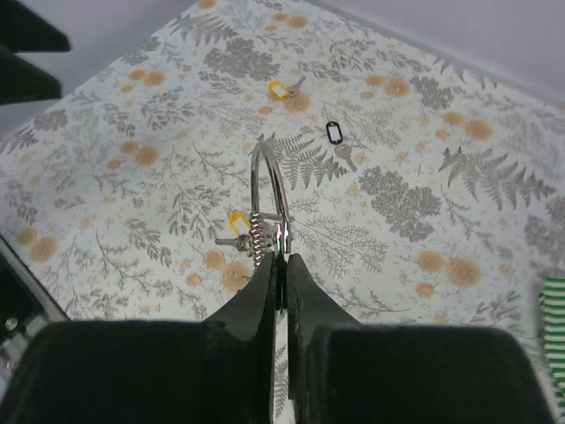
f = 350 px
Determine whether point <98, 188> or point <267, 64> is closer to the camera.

point <98, 188>

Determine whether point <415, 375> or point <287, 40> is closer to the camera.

point <415, 375>

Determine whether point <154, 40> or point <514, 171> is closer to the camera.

point <514, 171>

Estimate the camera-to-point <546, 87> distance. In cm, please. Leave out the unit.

55.4

